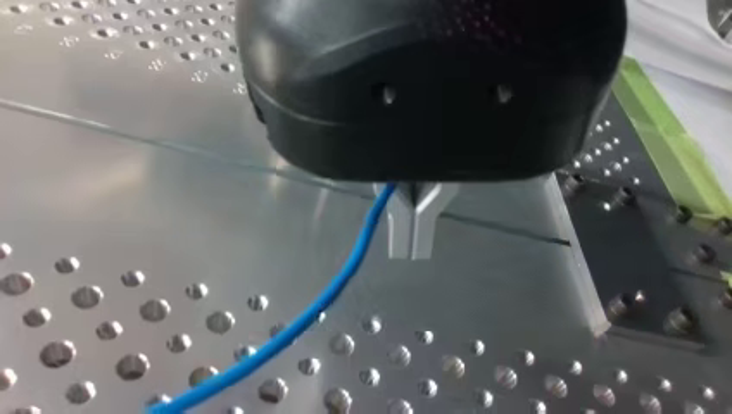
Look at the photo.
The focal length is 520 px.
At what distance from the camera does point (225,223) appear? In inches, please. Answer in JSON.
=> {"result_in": 7.7}
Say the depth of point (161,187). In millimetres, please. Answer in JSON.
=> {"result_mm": 200}
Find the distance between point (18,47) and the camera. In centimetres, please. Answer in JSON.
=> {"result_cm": 23.1}
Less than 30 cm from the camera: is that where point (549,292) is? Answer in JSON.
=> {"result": true}
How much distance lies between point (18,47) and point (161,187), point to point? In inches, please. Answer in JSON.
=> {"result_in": 4.1}
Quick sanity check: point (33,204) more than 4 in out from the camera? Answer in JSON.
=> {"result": true}
